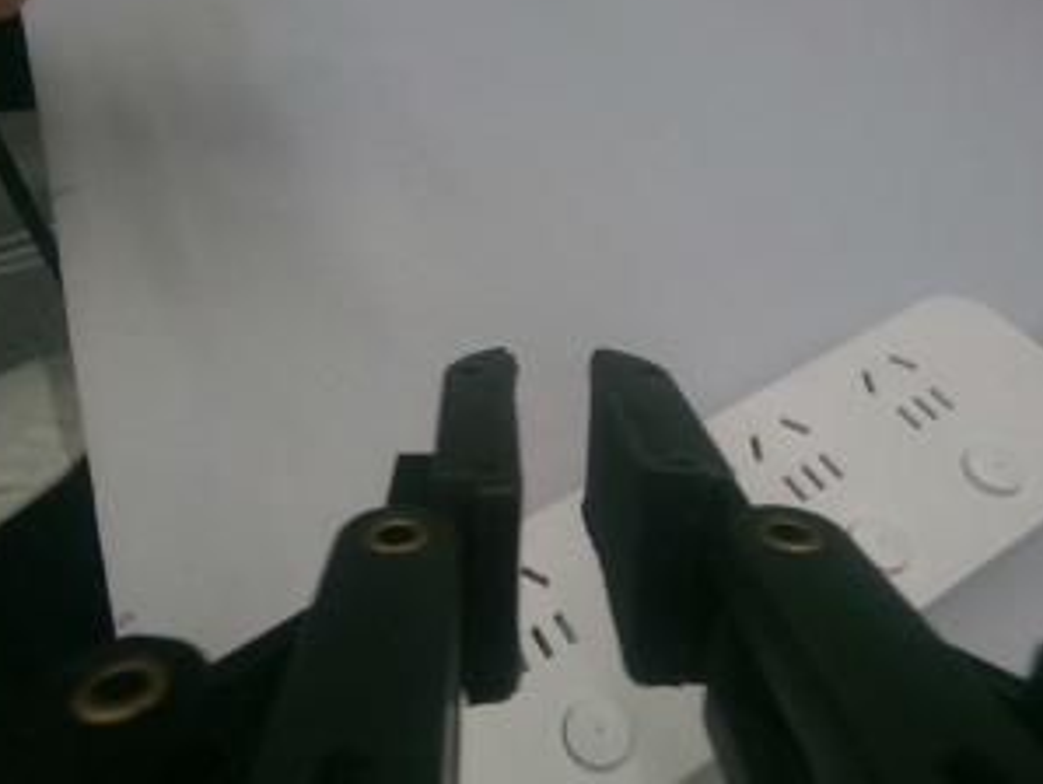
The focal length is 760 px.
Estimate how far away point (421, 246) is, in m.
0.29
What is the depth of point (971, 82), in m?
0.34
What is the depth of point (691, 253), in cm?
28.7
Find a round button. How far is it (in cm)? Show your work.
Position in the image: (600, 722)
Endpoints: (565, 735), (635, 735)
Apparent size = 635 - 565 = 70 px
Real size ≈ 1.5 cm
Depth = focal length * real size / apparent size = 760 * 1.5 / 70 = 16.3 cm
